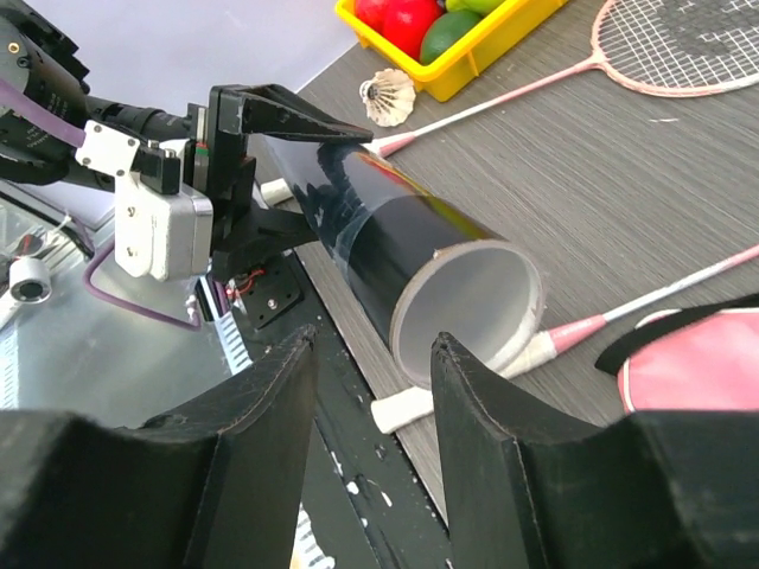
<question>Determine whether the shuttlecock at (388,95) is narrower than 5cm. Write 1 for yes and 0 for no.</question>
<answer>0</answer>
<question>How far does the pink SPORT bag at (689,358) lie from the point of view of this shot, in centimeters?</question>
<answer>32.2cm</answer>
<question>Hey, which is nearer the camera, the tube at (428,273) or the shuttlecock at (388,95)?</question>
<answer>The tube</answer>
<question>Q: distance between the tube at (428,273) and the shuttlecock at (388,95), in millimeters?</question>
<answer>475mm</answer>
